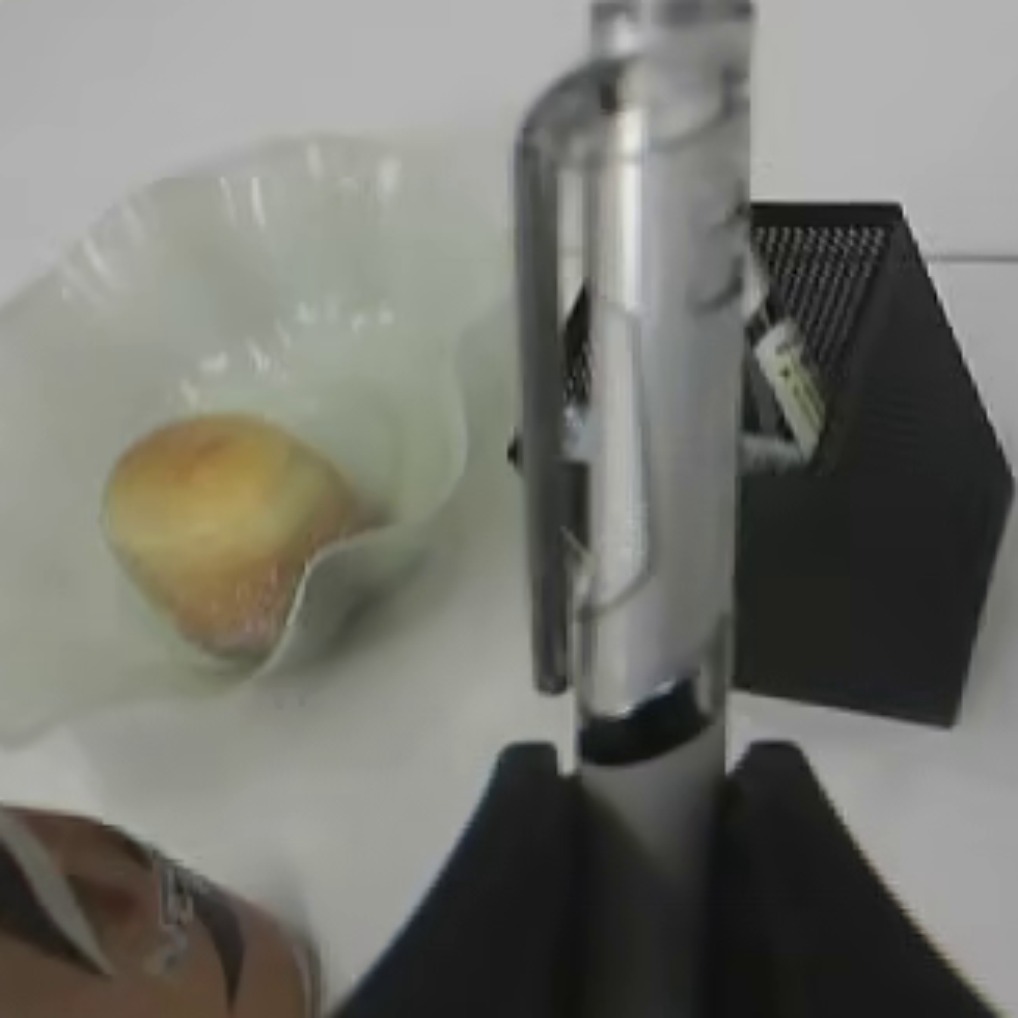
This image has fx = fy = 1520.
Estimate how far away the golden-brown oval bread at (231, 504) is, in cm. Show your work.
Actual size ≈ 6.1 cm
Opposite edges: (159, 605), (285, 431)
Size in the image = √((285 - 159)² + (605 - 431)²) = 215 px
Depth = focal length × actual size / size in the image = 1520 × 6.1 / 215 = 43.1 cm
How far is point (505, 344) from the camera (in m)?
0.466
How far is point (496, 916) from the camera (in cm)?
9.0
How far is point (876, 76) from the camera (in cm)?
50.6
